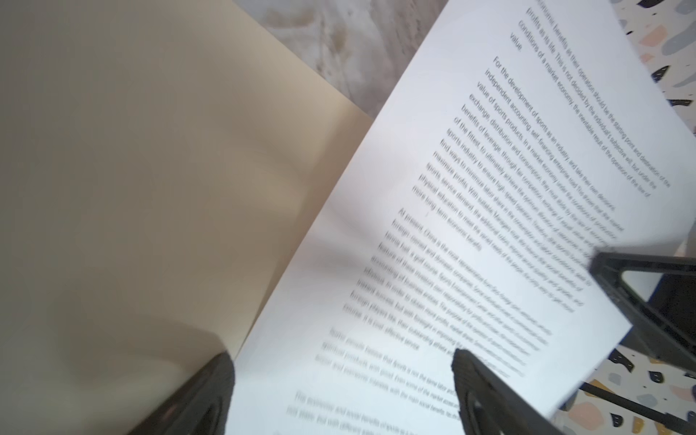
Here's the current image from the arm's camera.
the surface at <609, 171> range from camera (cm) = 16
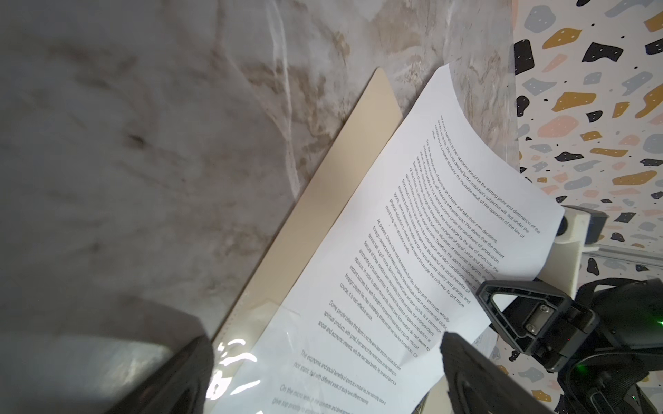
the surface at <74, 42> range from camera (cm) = 6
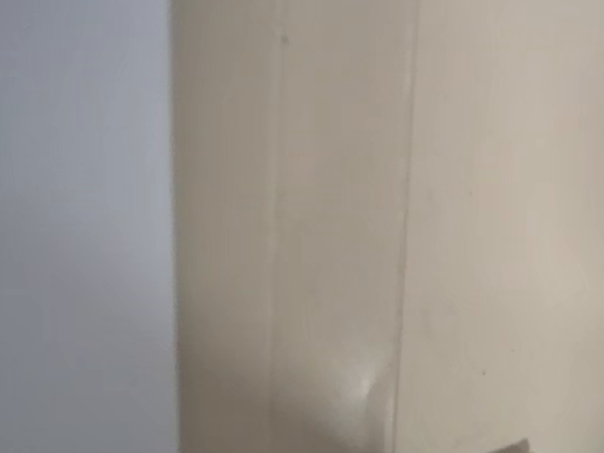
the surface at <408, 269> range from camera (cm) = 9
